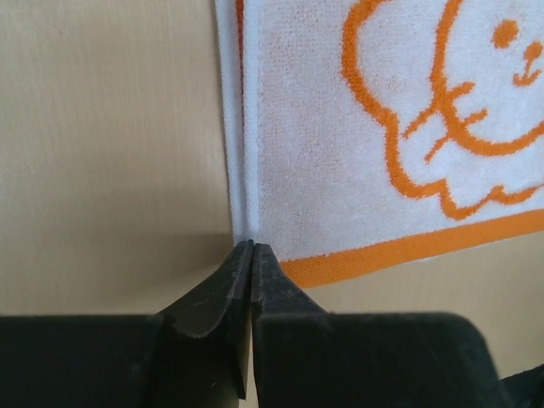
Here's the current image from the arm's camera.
Q: which one closer to camera, the point at (442, 146) or the point at (289, 22)?
A: point at (289, 22)
Q: camera to the point at (124, 220) distance pls
(in mm) A rough figure will do.
A: 131
Q: In this picture, how far from the camera is the lion towel near (358, 121) in mm? A rough figure will do.
A: 145
